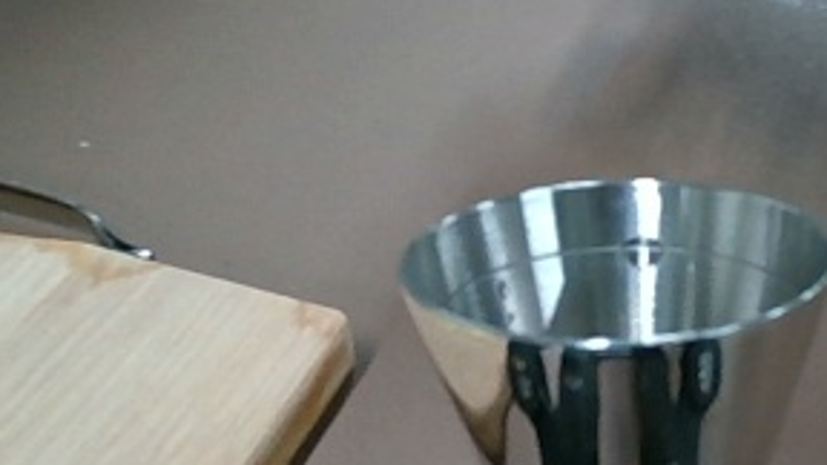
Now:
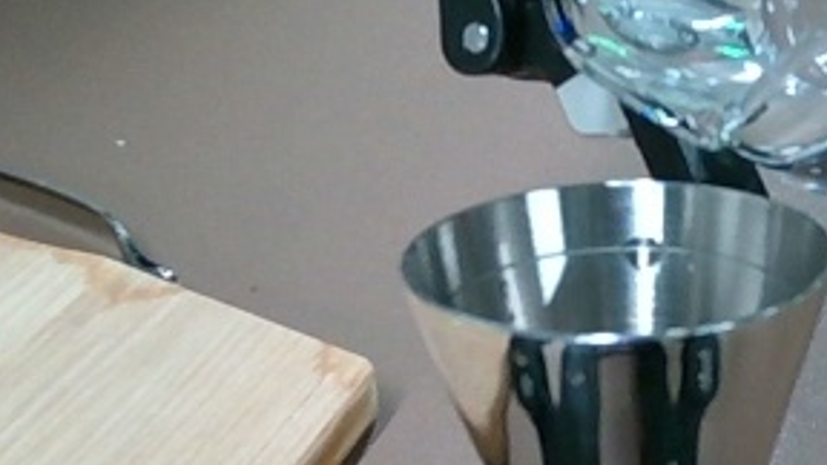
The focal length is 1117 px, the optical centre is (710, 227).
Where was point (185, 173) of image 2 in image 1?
[149, 166]
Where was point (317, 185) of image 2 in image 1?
[276, 167]
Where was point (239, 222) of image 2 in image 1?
[206, 206]
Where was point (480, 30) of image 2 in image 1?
moved
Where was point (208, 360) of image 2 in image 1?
[192, 324]
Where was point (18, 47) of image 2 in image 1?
out of view
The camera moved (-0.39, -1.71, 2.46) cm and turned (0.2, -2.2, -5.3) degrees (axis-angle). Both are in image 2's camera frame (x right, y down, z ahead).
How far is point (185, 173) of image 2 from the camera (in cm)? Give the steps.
Same point in image 1: (149, 166)
Lens distortion: small
Corrected for the turn = (149, 166) rotated by (-0.2, 2.2, 5.3) degrees = (209, 122)
Shift in y = 122 - 173 = -51 px
Pixels from centre = 122 - 227 = -105 px
Depth = (focal length × move down - pixels from centre × move ahead) / shift = (1117 × (-1.71) - (-105) × 2.46) / (-51) = (-1910.07 - (-258.3)) / (-51) = -1651.77 / (-51) = 32.4 cm
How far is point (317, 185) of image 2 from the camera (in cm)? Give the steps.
Same point in image 1: (276, 167)
Lens distortion: small
Corrected for the turn = (276, 167) rotated by (-0.2, 2.2, 5.3) degrees = (332, 134)
Shift in y = 134 - 185 = -51 px
Pixels from centre = 134 - 227 = -93 px
Depth = (focal length × move down - pixels from centre × move ahead) / shift = (1117 × (-1.71) - (-93) × 2.46) / (-51) = (-1910.07 - (-228.78)) / (-51) = -1681.29 / (-51) = 33.0 cm
